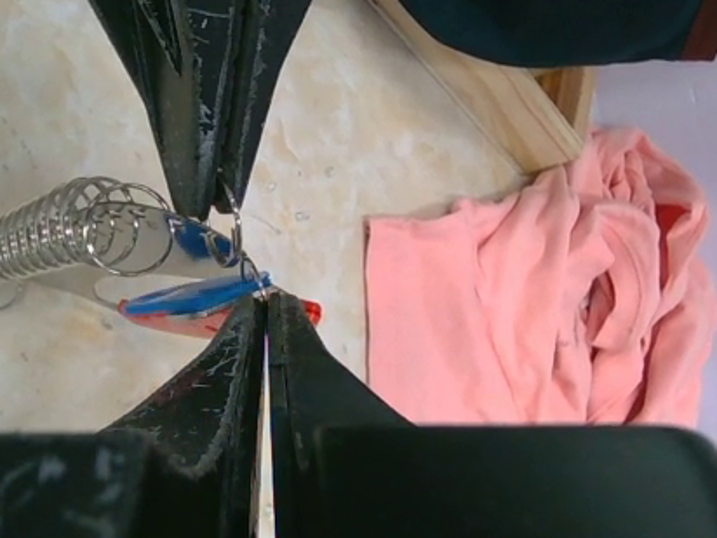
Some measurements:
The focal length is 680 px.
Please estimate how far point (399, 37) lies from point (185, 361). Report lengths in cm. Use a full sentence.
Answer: As the crow flies, point (399, 37) to point (185, 361) is 27.7 cm.
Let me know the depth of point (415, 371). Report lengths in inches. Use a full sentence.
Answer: Point (415, 371) is at a depth of 16.8 in.
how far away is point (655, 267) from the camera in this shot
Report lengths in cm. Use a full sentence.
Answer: Point (655, 267) sits 54.2 cm from the camera.
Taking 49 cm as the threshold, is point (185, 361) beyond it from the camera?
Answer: No
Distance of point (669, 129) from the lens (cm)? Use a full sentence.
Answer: Along the camera's viewing axis, point (669, 129) is 63.4 cm out.
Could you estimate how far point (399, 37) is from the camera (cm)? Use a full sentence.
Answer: From where the picture was taken, point (399, 37) is about 46.9 cm away.
